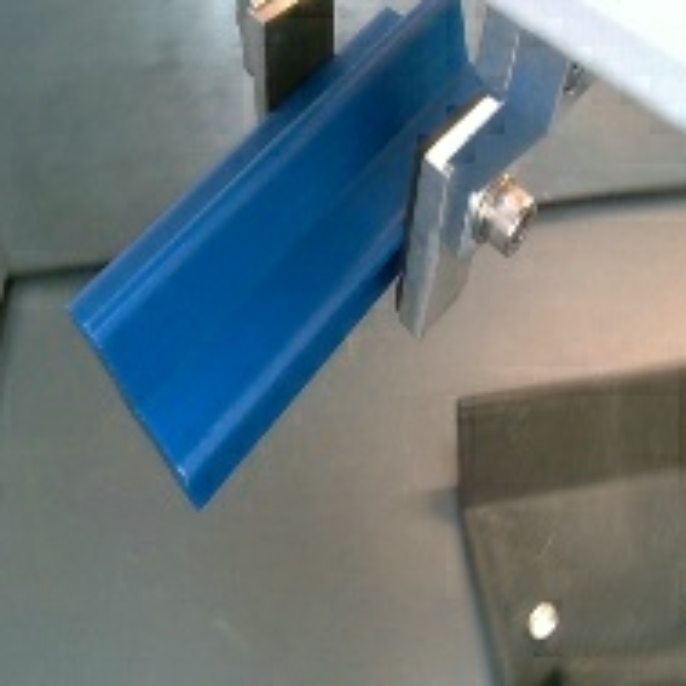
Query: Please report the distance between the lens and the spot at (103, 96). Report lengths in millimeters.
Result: Somewhere near 335 millimeters.
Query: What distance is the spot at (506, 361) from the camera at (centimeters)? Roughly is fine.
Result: I'd estimate 33 centimeters.
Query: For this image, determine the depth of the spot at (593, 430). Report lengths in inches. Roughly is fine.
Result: 11 inches.
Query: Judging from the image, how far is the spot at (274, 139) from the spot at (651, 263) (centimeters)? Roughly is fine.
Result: The distance is about 31 centimeters.
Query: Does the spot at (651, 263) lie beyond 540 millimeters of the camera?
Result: No
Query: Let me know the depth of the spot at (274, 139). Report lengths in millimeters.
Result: Its depth is about 133 millimeters.
